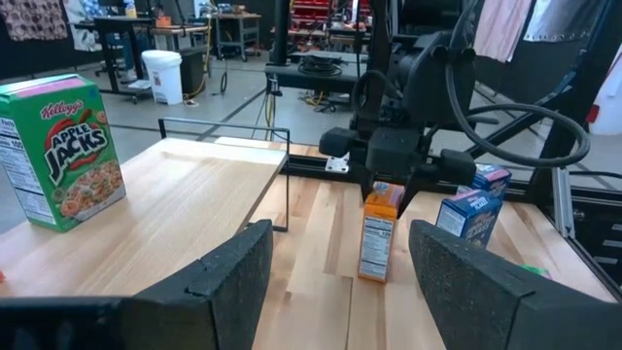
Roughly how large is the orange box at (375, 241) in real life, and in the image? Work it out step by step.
Actual span ≈ 13.6 cm
Opposite edges: (368, 278), (387, 183)
Span in pixels = √((387 − 368)² + (278 − 183)²) = 97 px
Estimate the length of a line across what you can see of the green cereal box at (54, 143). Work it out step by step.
Actual span ≈ 12.8 cm
Opposite edges: (37, 79), (76, 224)
Span in pixels = √((76 − 37)² + (224 − 79)²) = 150 px
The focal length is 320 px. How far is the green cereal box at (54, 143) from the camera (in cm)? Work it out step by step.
Distance = focal length × actual span / span in pixels = 320 × 12.8 / 150 = 27.3 cm
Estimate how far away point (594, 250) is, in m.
0.66
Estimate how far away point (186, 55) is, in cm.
395.3
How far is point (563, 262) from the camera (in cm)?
49.3
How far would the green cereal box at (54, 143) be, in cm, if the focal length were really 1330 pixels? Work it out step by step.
Distance = focal length × actual span / span in pixels = 1330 × 12.8 / 150 = 113.5 cm
